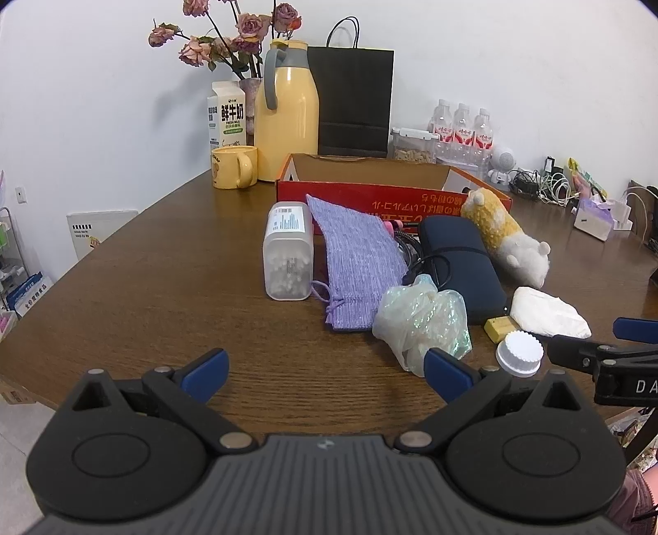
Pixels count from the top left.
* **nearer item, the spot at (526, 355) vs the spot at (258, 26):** The spot at (526, 355).
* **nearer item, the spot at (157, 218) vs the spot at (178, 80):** The spot at (157, 218).
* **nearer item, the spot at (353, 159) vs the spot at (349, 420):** The spot at (349, 420).
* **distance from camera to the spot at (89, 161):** 0.826 m.
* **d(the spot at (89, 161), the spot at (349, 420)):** 1.217 m.
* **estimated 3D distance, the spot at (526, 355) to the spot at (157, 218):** 0.513 m.
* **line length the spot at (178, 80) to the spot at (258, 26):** 0.381 m.
